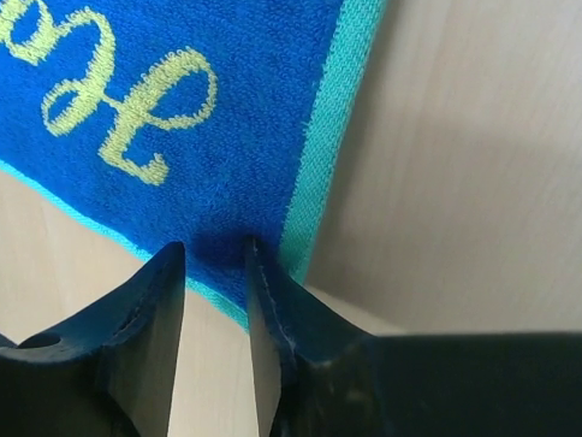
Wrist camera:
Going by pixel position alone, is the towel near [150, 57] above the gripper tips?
Yes.
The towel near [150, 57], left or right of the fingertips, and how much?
1.6 centimetres to the left.
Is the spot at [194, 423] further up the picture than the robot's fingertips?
No.
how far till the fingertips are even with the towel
2.8 centimetres.
